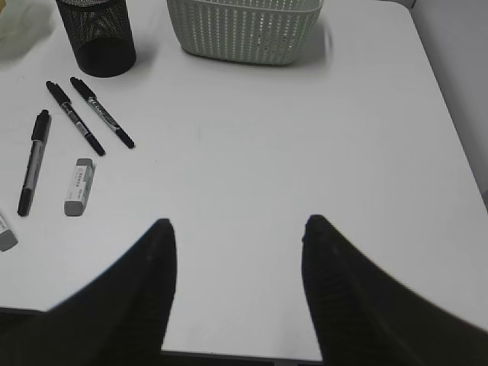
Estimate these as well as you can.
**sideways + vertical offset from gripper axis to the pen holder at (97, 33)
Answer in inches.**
Go 6.3 inches left and 1.4 inches up.

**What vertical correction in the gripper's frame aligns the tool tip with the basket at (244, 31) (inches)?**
The up/down move of the end effector in its own frame that lines it up with the basket at (244, 31) is 1.4 inches up.

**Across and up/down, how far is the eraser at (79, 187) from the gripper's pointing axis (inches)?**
Move the gripper 6.1 inches left and 3.7 inches down.

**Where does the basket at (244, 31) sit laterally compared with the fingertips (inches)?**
It's 0.4 inches right.

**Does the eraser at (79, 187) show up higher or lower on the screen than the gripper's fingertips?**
In the photo, the eraser at (79, 187) appears higher than the gripper's fingertips.

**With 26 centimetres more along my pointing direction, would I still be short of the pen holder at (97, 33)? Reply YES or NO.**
YES

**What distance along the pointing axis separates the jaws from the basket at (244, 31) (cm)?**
Around 39.2 centimetres to go.

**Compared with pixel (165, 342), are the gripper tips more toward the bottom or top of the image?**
The gripper tips are closer to the top edge than pixel (165, 342).

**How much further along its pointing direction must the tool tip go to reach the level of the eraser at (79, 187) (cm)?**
23.1 centimetres from the fingertips.

